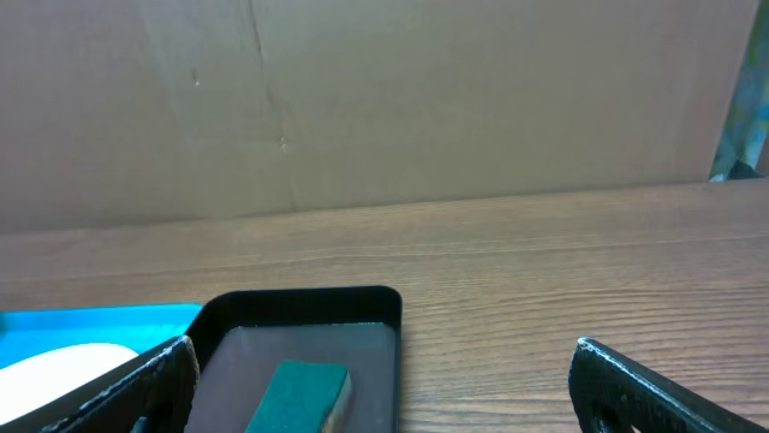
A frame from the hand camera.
For this image, determine the depth of the green sponge. Reply in plain English.
In camera coordinates, the green sponge has a depth of 27.6 cm.
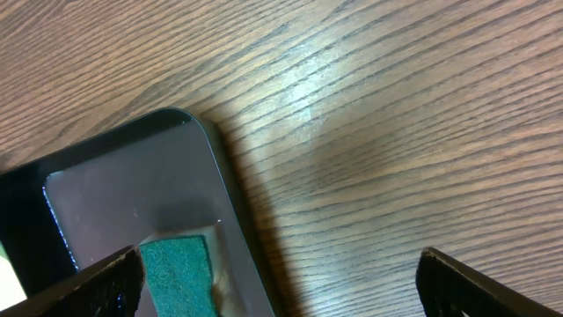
For this image, determine the depth of the green sponge. Reply in plain English.
In camera coordinates, the green sponge has a depth of 20.6 cm.
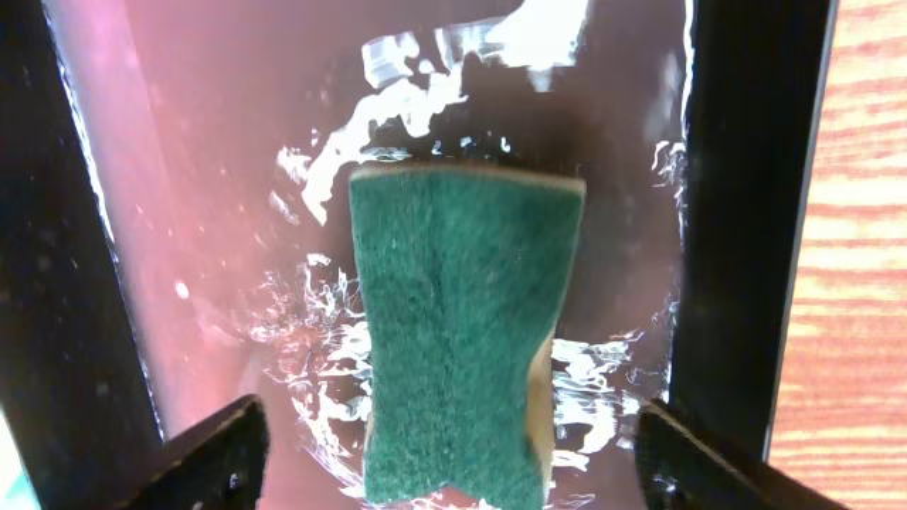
For this image, determine the depth of the green sponge. Reply in plain English.
In camera coordinates, the green sponge has a depth of 10.5 cm.
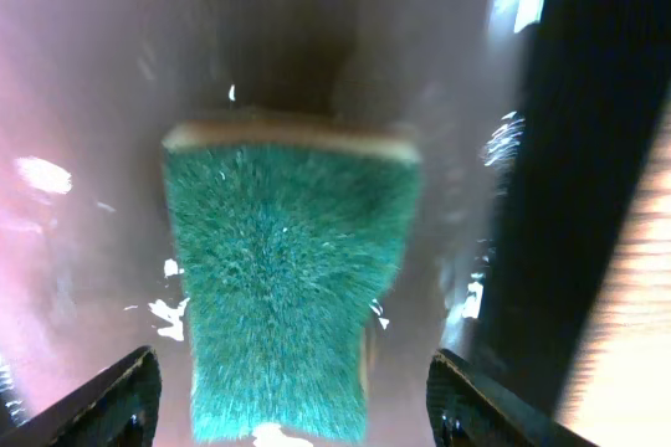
For this image, determine the depth of the green sponge. Reply in plain English.
In camera coordinates, the green sponge has a depth of 10.7 cm.
